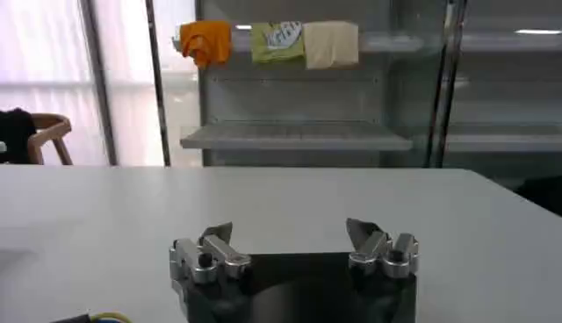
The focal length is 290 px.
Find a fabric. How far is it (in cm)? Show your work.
Position in the image: (330, 36)
Edges: (305, 46), (358, 42)
Apparent span = √((358 - 305)² + (46 - 42)²) = 53 px
True span ≈ 18.5 cm
Distance from the camera = focal length × true span / apparent span = 290 × 18.5 / 53 = 101.2 cm
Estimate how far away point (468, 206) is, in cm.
42.6
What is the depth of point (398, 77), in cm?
134.1
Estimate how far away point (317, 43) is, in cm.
101.7
